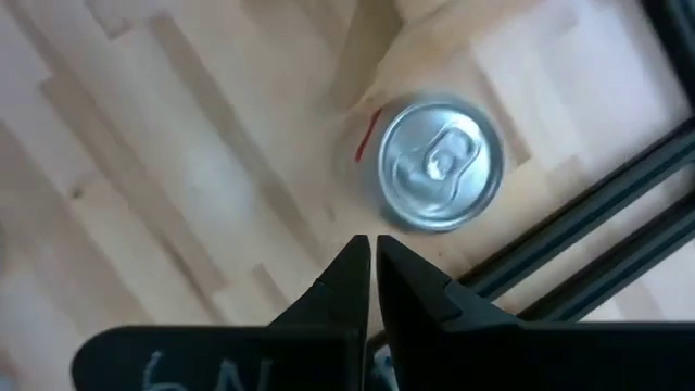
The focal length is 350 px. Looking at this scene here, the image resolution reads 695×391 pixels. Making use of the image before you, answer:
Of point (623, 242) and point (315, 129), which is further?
point (623, 242)

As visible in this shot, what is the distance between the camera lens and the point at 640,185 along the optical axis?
266mm

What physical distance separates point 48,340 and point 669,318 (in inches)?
18.88

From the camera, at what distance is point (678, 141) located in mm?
272

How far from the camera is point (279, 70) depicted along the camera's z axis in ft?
0.82

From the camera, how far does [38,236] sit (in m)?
0.24

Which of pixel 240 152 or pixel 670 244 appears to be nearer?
pixel 240 152

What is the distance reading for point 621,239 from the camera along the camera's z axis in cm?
28.3

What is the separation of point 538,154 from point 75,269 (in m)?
0.35

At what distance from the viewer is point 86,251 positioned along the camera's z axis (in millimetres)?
242

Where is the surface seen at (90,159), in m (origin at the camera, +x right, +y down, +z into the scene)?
(-0.174, -0.023, 0.239)

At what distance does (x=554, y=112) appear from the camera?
274 millimetres

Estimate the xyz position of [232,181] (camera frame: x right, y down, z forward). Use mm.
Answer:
(-80, -7, 251)

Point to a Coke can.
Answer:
[441,164]

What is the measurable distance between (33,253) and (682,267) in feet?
1.61

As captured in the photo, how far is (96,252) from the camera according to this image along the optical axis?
243 mm

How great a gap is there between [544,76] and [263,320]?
28.4 cm
